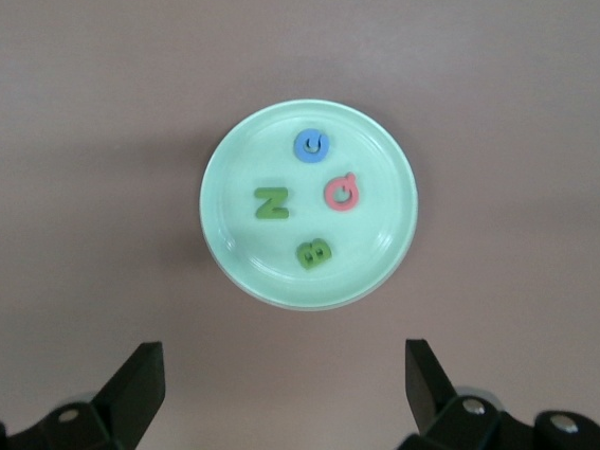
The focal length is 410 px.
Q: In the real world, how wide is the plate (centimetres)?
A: The plate: about 20.1 cm.
